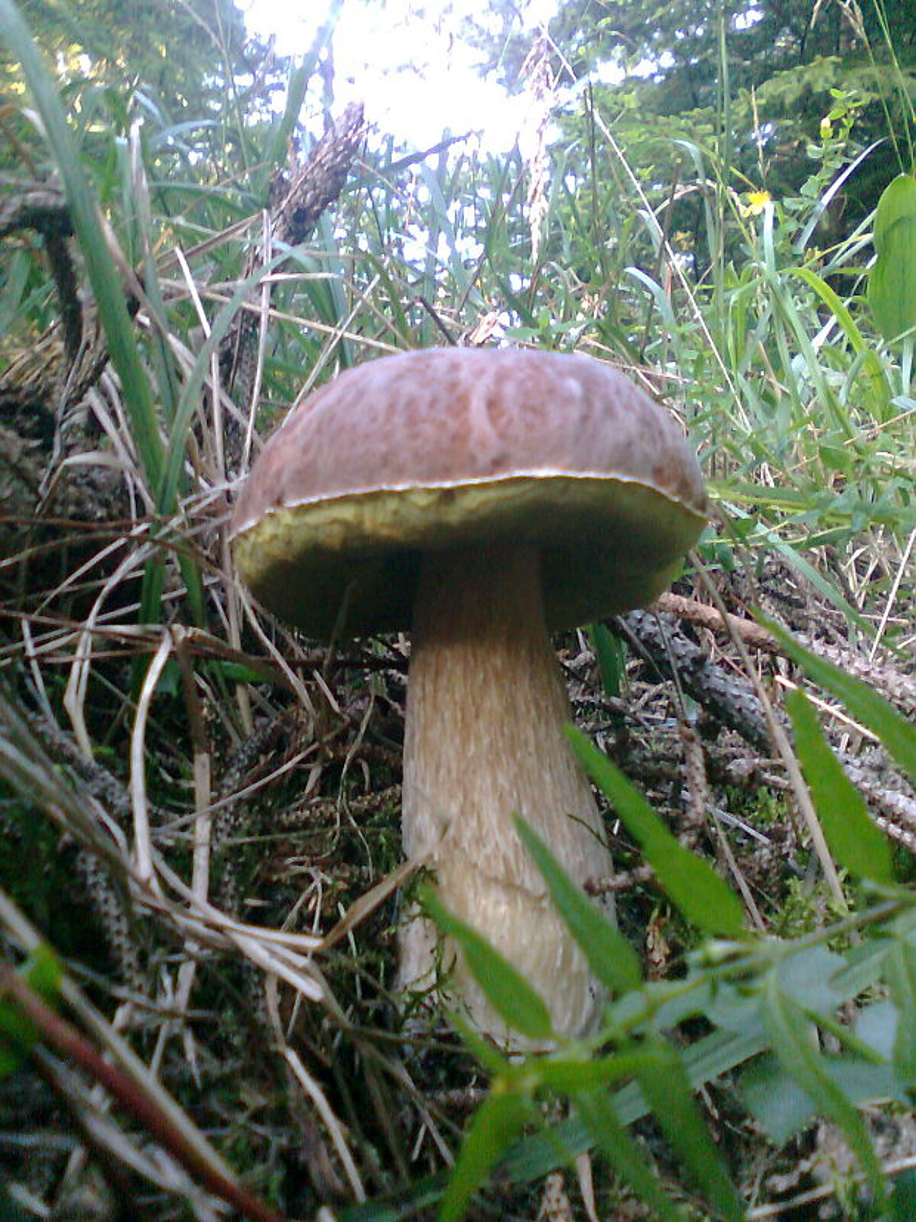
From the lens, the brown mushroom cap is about 192 millimetres away.
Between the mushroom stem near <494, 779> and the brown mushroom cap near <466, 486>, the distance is 84 millimetres.
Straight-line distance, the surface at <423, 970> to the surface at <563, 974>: 33 millimetres.
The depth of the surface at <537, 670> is 257 millimetres.
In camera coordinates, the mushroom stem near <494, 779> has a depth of 241 millimetres.
